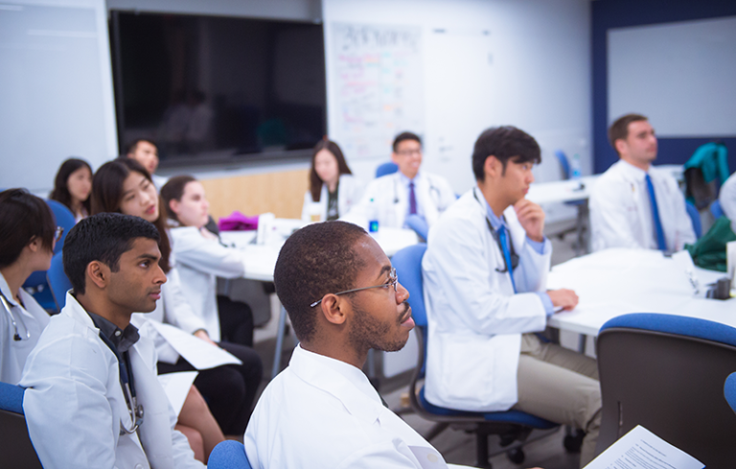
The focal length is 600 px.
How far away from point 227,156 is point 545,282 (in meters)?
3.83

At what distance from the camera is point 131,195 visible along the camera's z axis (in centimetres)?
239

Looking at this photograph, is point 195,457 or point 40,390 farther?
point 195,457

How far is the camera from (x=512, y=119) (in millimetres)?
8016

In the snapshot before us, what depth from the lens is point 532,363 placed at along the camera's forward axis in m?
1.99

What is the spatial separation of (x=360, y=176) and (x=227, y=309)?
3437 millimetres

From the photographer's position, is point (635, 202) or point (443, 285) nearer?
point (443, 285)

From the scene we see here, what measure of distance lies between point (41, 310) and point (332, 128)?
14.8ft

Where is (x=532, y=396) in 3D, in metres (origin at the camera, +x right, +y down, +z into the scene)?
(0.52, 0.52, 1.92)

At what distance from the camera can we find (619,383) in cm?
150

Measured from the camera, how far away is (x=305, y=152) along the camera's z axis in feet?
19.9

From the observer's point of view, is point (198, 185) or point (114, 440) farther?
point (198, 185)

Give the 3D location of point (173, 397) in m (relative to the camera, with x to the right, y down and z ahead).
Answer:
(-0.59, 0.50, 1.84)

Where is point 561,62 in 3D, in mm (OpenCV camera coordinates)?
(2764, -2455, 8648)

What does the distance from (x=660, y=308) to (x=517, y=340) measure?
1.77 feet

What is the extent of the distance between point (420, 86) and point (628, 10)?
3.93 m

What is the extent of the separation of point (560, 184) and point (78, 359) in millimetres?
5515

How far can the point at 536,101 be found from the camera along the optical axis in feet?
27.3

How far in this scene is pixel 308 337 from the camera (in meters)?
1.06

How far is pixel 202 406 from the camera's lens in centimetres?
191

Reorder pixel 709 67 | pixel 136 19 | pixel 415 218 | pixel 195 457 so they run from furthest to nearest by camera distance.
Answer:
pixel 709 67 → pixel 136 19 → pixel 415 218 → pixel 195 457

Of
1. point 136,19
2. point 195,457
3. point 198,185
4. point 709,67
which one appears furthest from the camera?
point 709,67

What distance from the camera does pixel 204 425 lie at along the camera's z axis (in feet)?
6.21
